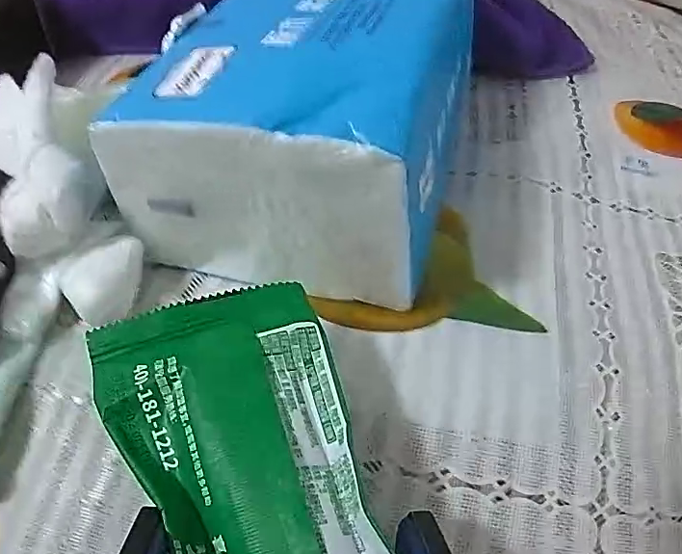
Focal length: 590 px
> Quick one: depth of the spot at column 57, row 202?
The spot at column 57, row 202 sits about 15.7 centimetres away.
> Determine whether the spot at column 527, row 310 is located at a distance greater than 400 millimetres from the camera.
no
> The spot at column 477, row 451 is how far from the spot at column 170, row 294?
Best guess: 10.0 centimetres.
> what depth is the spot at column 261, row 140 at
Looks like 13.8 centimetres.
